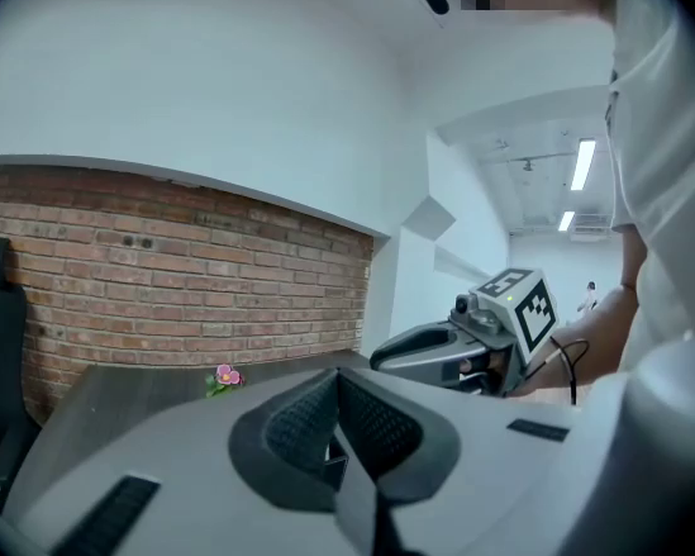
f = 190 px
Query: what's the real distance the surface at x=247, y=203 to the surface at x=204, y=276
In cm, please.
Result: Approx. 33.1 cm
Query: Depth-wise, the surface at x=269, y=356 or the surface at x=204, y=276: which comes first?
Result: The surface at x=204, y=276
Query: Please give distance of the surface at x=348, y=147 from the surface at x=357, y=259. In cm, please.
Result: Approx. 58.0 cm
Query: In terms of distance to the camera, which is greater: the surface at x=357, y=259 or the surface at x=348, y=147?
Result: The surface at x=357, y=259
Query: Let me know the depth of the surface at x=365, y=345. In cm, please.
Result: Approx. 109.8 cm
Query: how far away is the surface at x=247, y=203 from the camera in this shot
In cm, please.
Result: Approx. 66.9 cm
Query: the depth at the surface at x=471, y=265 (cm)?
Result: Approx. 206.1 cm
